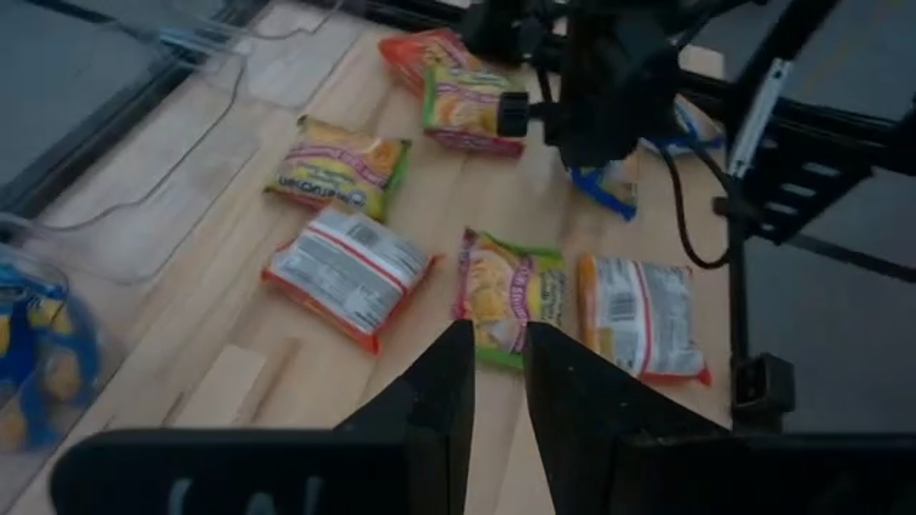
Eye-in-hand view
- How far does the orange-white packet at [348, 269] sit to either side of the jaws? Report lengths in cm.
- Roughly 11.6cm to the left for the orange-white packet at [348, 269].
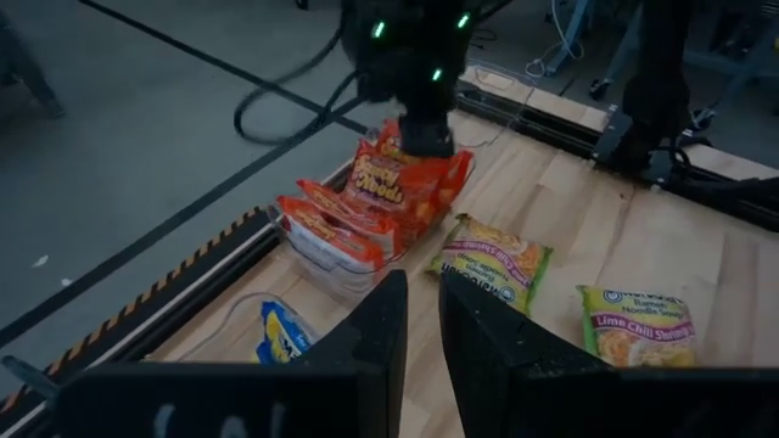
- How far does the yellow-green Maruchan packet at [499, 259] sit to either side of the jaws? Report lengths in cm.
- Roughly 12.5cm to the right for the yellow-green Maruchan packet at [499, 259].
